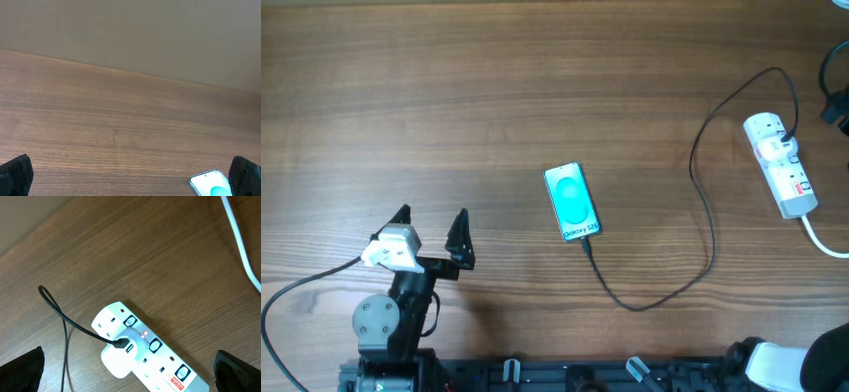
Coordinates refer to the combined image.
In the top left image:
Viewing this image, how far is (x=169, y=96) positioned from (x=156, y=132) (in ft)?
0.58

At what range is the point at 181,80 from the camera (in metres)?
0.69

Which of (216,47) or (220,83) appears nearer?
(216,47)

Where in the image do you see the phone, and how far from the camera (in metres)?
(215, 190), 0.317 metres

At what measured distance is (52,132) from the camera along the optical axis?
1.139 ft

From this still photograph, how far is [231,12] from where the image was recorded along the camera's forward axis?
23.04 inches

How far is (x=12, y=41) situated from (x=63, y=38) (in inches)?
5.22

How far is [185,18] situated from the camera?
57.6 centimetres

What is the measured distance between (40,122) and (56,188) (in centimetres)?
13.2

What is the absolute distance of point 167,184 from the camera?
0.31 m

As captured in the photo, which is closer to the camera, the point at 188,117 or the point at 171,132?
the point at 171,132

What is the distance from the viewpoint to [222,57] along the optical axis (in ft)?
2.18

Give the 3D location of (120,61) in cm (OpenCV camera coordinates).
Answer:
(-3.0, -11.1, 61.9)

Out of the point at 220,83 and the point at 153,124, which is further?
the point at 220,83

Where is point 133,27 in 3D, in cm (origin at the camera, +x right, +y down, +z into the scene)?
(0.9, -19.7, 56.9)

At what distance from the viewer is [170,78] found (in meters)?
0.68

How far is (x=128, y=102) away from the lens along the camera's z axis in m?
0.49

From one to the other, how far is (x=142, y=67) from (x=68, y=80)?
0.24 meters
